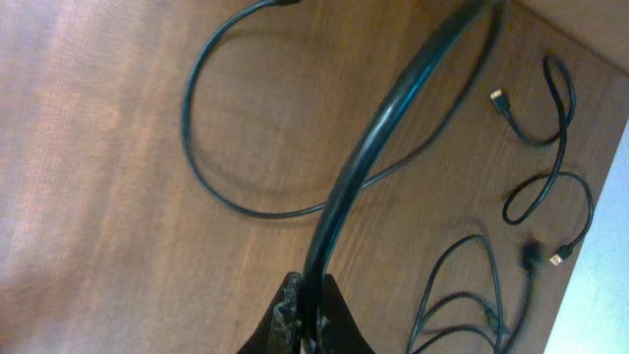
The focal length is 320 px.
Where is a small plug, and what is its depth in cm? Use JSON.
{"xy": [564, 251], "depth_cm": 48.2}
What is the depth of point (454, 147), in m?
0.391
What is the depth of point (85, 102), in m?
0.257
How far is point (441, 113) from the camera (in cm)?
37.7
